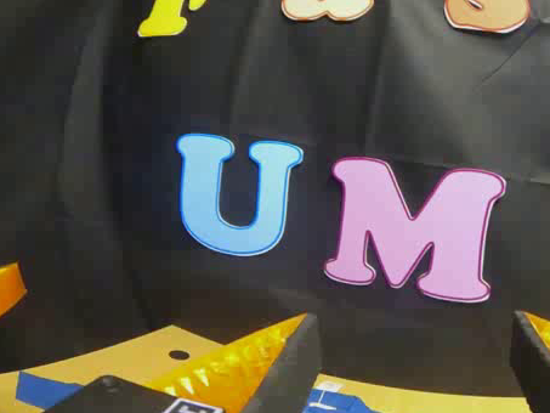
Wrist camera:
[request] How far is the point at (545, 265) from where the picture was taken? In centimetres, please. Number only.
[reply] 62.6
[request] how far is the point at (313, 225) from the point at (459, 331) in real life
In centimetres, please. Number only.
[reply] 40.4
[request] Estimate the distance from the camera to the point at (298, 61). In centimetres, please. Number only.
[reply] 85.2
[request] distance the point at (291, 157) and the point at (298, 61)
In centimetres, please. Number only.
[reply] 25.8
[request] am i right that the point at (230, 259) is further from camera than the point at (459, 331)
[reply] yes
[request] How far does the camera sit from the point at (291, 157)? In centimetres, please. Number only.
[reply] 84.8
